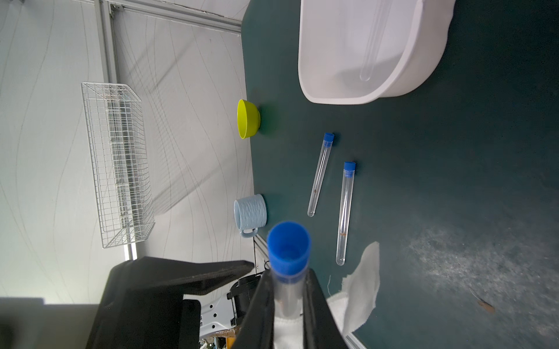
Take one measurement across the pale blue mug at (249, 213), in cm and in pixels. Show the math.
Real span ≈ 13.0 cm
Edges: (246, 197), (255, 235)
Span in the image = √((255 - 246)² + (235 - 197)²) = 39 px
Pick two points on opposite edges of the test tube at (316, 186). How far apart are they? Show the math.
Real span ≈ 16.2 cm
Edges: (309, 216), (329, 133)
Span in the image = √((329 - 309)² + (216 - 133)²) = 85 px
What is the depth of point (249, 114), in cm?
57.5
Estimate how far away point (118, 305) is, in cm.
10.7
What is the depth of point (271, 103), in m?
0.522
